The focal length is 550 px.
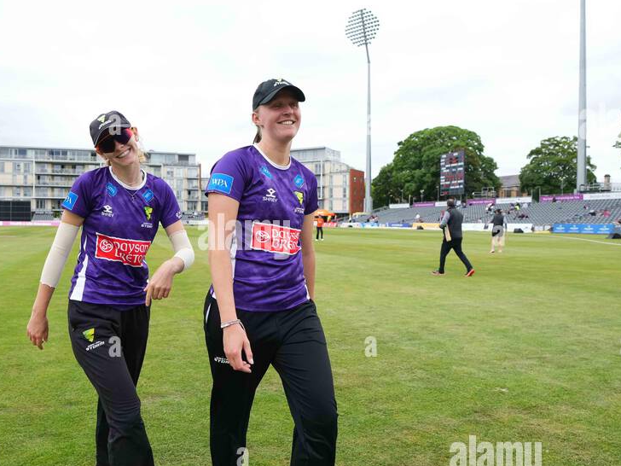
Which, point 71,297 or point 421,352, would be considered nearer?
point 71,297

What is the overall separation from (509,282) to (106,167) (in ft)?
46.0

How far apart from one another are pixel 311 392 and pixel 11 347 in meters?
6.19

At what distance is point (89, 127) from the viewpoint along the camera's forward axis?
339 cm

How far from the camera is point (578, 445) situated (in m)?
4.72

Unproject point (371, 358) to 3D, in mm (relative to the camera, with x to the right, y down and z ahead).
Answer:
(778, 1654, 7343)

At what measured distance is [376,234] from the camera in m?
55.0

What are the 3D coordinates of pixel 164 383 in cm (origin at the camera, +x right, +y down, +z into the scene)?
(-165, 169, 597)

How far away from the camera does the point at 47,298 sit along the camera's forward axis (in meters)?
3.20

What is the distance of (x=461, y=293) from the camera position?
13.5 metres

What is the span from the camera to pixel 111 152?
3.27m

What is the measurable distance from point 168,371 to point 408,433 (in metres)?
3.03

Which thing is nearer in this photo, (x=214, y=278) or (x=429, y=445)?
(x=214, y=278)

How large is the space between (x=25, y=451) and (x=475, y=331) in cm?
702

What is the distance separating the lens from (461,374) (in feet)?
22.0

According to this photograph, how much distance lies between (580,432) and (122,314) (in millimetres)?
4094

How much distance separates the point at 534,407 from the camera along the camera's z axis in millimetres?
5642

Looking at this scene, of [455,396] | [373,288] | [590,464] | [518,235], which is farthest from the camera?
[518,235]

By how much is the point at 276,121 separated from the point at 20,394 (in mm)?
4295

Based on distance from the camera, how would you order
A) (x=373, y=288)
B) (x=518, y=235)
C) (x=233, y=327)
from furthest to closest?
(x=518, y=235)
(x=373, y=288)
(x=233, y=327)

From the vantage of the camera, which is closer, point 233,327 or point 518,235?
point 233,327

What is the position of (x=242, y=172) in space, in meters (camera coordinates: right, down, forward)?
(-0.39, -0.33, 3.09)

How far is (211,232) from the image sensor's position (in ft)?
9.80
